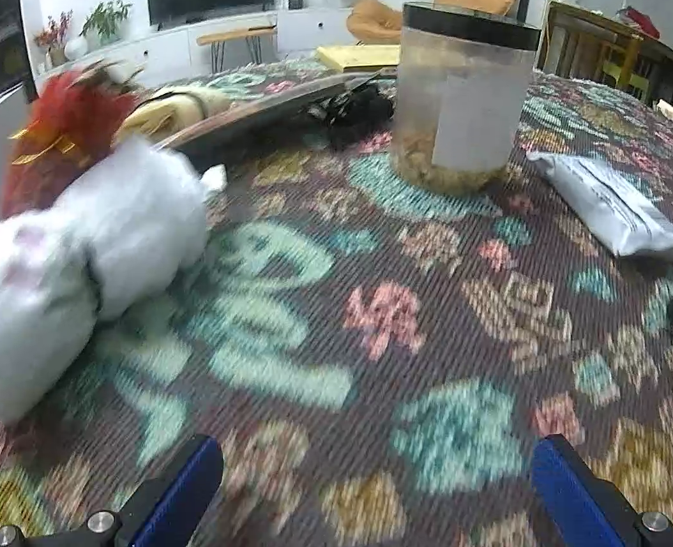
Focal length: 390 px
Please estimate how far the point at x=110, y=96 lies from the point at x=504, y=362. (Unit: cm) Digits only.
21.5
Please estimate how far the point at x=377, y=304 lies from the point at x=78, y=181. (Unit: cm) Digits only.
15.4
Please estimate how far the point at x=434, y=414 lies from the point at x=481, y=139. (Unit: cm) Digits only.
16.9
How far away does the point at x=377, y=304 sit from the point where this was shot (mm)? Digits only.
183
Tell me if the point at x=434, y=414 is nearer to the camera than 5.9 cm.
No
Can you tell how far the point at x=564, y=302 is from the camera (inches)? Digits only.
7.2
